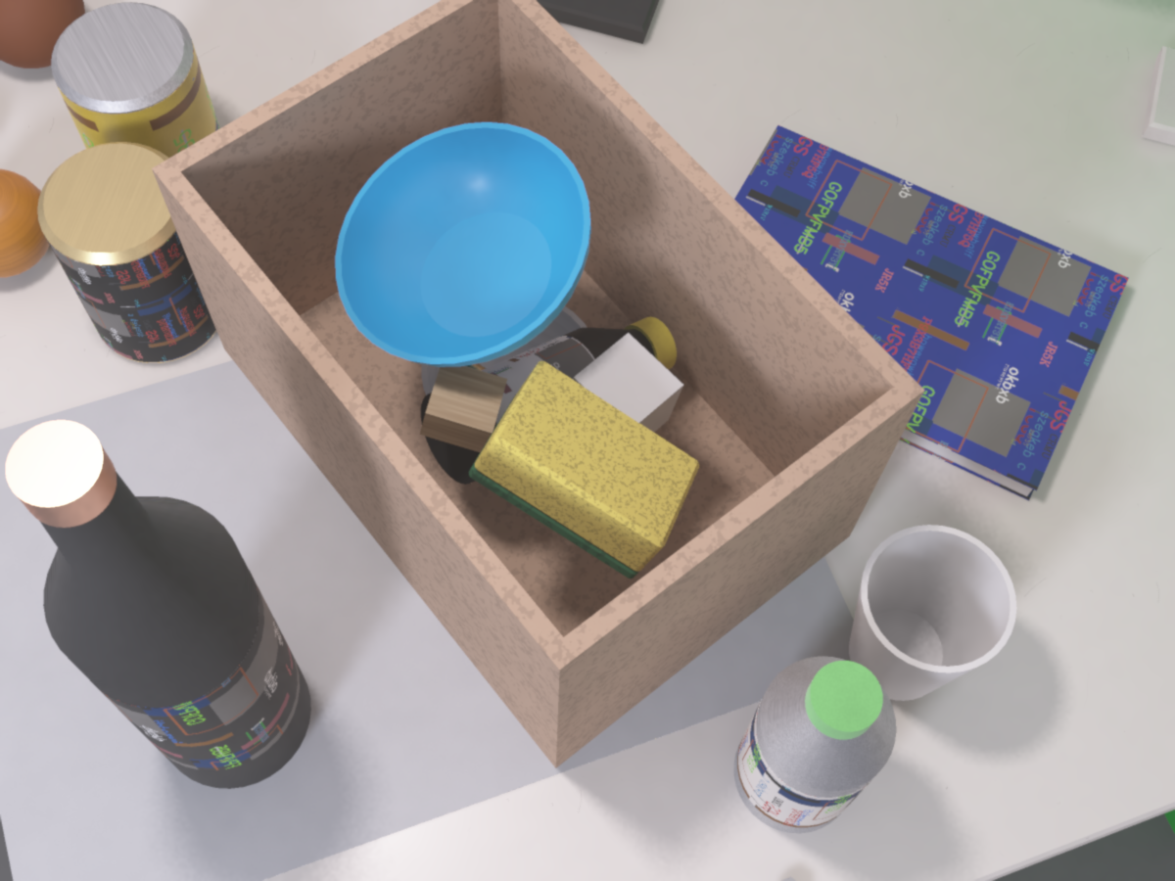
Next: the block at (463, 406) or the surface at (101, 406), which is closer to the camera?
The block at (463, 406)
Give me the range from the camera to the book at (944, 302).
32.7 inches
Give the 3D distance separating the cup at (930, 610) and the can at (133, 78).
19.5 inches
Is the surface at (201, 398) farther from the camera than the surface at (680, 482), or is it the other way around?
The surface at (201, 398)
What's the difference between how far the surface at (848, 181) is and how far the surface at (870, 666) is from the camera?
6.0 inches
